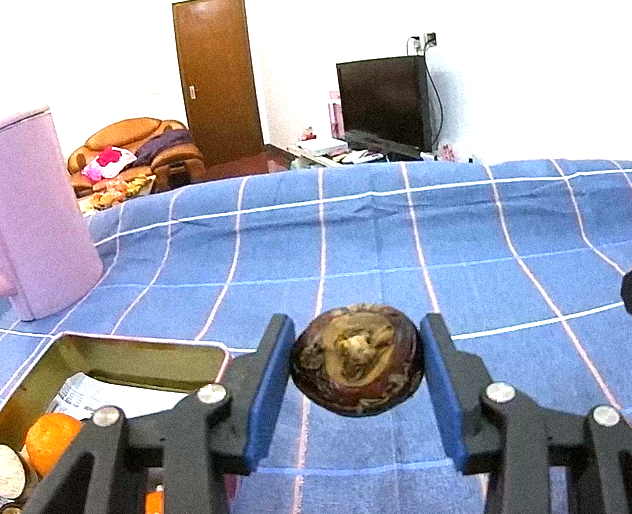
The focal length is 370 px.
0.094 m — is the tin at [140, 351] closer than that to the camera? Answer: no
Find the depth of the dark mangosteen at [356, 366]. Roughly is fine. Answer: 0.10 m
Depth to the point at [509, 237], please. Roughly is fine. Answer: 0.32 m
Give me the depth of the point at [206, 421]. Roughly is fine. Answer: 0.07 m
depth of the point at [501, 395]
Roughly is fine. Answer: 0.07 m
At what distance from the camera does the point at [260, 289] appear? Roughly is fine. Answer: 0.32 m
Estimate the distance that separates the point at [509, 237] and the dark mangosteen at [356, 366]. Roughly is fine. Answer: 0.28 m
